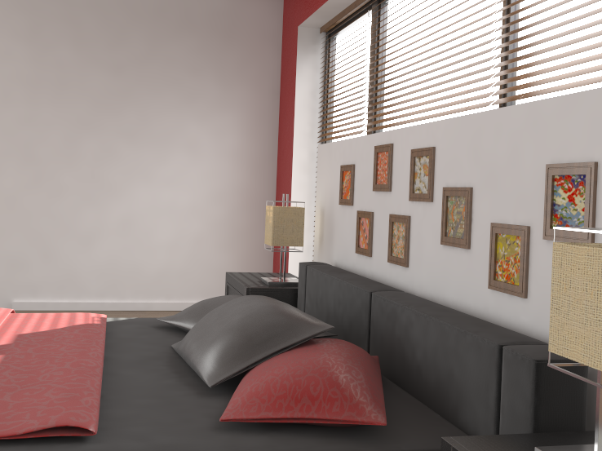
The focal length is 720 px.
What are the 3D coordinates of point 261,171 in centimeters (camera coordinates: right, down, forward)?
(-31, -42, 557)

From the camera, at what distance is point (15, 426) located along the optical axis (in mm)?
1713

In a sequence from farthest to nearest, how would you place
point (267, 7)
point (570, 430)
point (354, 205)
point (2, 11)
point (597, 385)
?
point (267, 7) > point (2, 11) > point (354, 205) > point (570, 430) > point (597, 385)

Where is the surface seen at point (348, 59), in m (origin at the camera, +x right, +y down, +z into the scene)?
(0.31, -1.09, 4.71)

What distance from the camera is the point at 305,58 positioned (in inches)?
201

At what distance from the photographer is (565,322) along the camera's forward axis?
1362mm

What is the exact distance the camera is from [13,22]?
506cm

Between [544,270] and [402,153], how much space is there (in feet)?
3.52

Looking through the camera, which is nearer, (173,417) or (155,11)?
(173,417)

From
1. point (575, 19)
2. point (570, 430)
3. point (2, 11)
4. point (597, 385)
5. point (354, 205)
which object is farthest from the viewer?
point (2, 11)

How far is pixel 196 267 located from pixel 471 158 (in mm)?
3451

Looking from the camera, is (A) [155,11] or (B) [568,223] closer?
(B) [568,223]

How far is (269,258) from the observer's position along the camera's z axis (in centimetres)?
562

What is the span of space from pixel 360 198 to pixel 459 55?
2.57 feet

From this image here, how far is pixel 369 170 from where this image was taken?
3.28 metres

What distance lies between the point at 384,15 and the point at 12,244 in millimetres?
3056

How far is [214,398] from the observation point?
6.98 ft

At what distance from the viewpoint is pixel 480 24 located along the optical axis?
3.01 m

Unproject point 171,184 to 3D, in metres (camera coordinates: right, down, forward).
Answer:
(-0.97, -0.31, 5.40)

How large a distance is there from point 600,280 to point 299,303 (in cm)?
249

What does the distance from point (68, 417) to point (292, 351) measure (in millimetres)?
707

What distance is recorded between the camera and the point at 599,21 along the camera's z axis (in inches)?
85.7

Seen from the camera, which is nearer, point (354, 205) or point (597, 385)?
point (597, 385)
